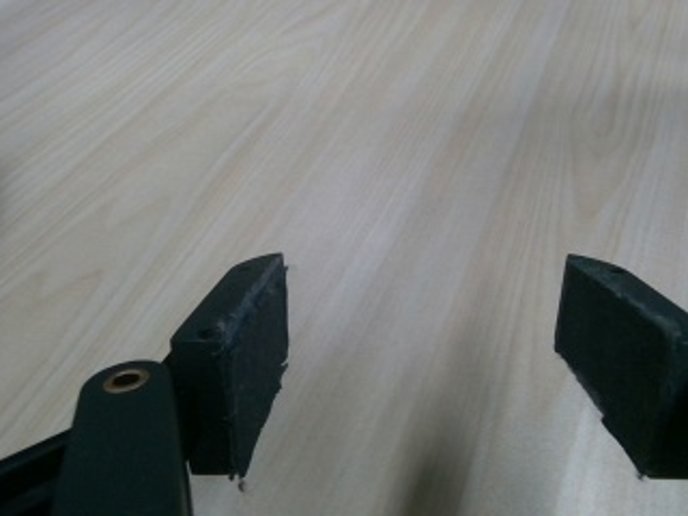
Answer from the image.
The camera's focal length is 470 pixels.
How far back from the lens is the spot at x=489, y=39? 259 mm
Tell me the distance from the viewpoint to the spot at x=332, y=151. 217 mm
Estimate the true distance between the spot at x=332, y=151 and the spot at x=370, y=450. 133 mm
